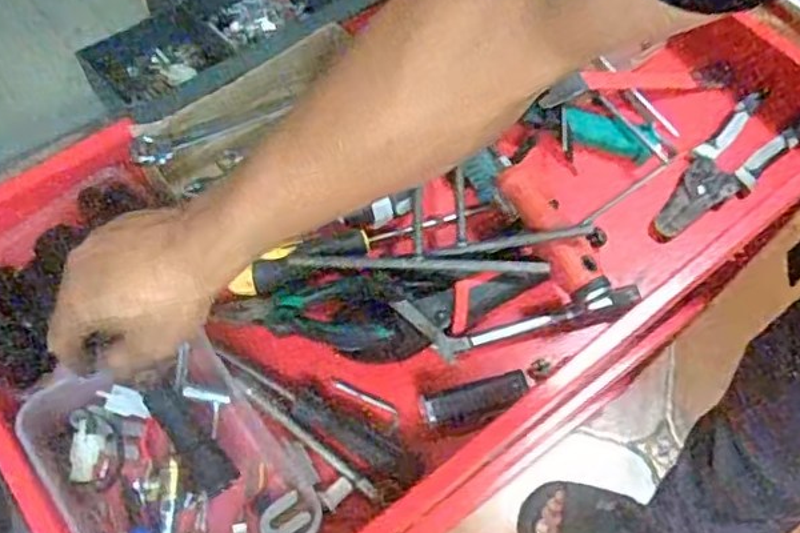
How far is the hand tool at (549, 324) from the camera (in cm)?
53.6
